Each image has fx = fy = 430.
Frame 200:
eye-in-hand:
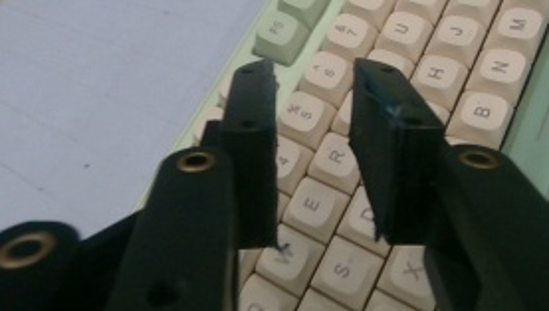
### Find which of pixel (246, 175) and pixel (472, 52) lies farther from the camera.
pixel (472, 52)

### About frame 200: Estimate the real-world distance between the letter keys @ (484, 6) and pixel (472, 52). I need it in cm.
1.9

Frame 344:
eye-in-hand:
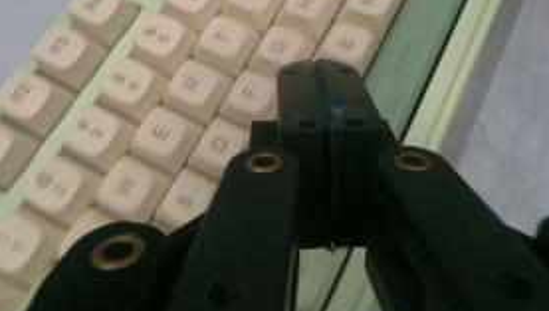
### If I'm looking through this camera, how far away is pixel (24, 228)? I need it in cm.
12.6

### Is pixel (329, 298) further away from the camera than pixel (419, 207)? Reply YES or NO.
YES

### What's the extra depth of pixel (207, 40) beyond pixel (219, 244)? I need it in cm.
8.0

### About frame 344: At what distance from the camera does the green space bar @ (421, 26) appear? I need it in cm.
13.4

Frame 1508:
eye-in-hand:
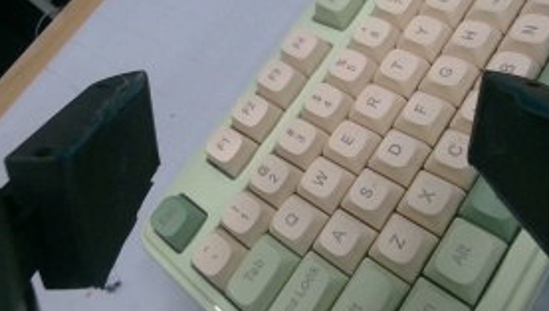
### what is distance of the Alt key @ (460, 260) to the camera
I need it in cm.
13.4

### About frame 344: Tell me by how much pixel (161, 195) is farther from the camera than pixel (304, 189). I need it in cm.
4.5

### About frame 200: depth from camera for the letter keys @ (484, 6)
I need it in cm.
15.3

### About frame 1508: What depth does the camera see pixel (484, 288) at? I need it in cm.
13.6

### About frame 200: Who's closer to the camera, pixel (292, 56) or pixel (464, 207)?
pixel (464, 207)

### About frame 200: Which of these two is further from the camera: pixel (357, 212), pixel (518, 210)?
pixel (357, 212)

